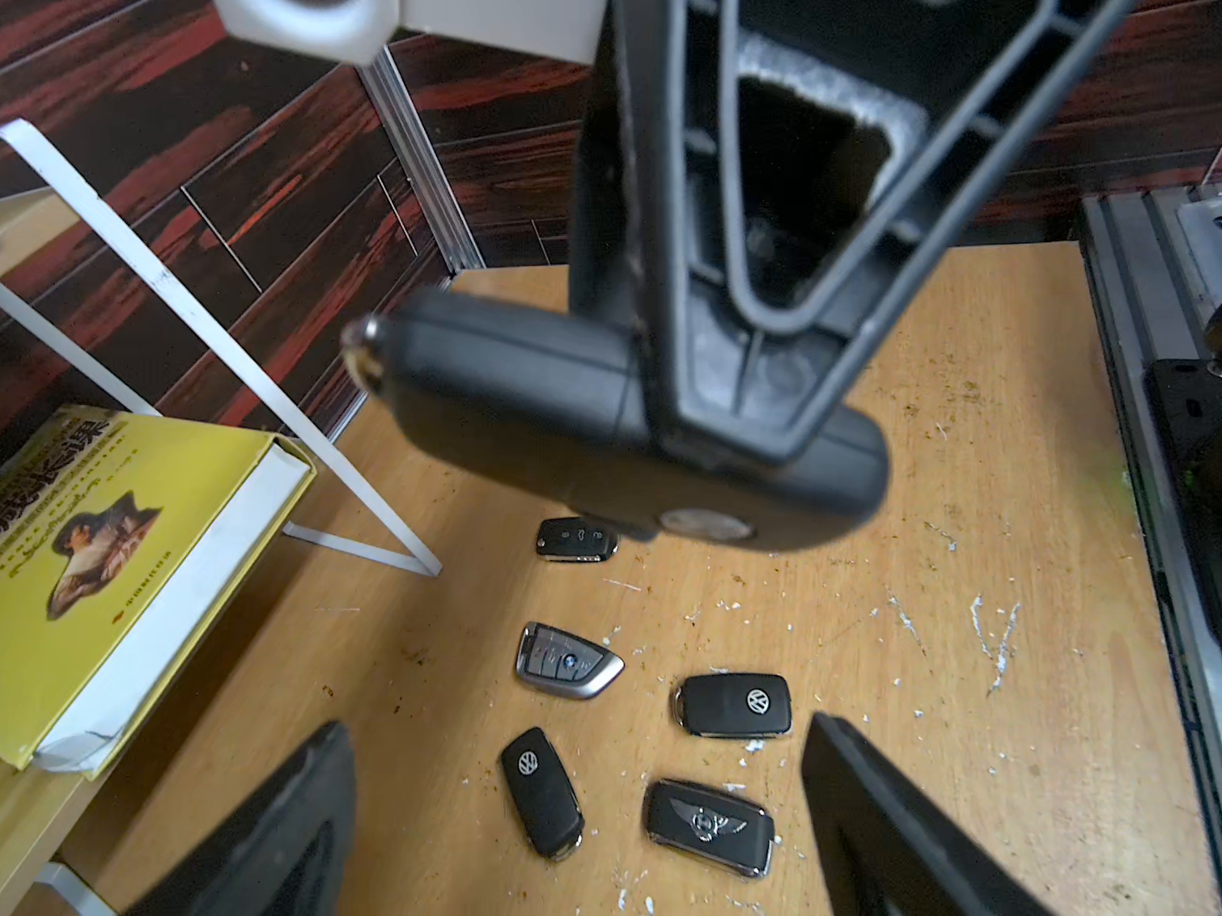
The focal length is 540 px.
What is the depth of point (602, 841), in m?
0.318
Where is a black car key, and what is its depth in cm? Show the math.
Pixel: (532, 765)
Opposite edges: (516, 806), (570, 783)
Apparent size = sqrt((570 - 516)^2 + (806 - 783)^2) = 59 px
Physical size: about 3.5 cm
Depth = focal length * physical size / apparent size = 540 * 3.5 / 59 = 32.0 cm
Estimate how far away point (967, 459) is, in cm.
39.3
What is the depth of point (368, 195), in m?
0.695
